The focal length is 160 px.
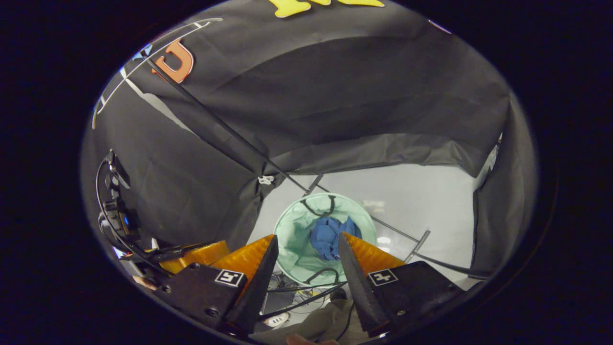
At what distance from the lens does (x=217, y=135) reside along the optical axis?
1.340 ft

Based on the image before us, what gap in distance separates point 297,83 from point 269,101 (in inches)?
3.29

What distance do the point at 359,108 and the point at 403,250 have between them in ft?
1.455

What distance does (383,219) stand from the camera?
1.271 feet

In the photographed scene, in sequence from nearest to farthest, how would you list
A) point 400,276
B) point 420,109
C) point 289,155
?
1. point 400,276
2. point 420,109
3. point 289,155

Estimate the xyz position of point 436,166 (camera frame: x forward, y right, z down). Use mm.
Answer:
(348, 393, -33)

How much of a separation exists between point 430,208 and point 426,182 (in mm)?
90

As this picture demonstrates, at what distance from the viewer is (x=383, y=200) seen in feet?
1.324

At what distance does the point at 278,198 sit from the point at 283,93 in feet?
1.309

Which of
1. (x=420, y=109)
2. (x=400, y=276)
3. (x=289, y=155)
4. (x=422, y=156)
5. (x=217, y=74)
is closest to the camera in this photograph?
(x=400, y=276)

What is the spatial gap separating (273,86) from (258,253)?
12.56 inches

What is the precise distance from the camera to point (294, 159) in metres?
0.492

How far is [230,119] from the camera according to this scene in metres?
0.350

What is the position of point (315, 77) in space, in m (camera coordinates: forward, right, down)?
(0.236, 0.016, -0.212)

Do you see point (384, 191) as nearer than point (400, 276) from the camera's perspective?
No

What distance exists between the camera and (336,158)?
0.454 metres

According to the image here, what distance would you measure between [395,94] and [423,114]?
4.34 inches

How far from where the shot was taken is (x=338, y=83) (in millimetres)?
244

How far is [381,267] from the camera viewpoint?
0.083 m

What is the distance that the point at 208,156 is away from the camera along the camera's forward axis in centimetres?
44.4

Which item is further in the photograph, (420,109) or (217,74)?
(420,109)

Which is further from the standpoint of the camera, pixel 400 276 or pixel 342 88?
pixel 342 88

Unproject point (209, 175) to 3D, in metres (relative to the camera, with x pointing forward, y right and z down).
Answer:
(0.463, -0.347, -0.005)
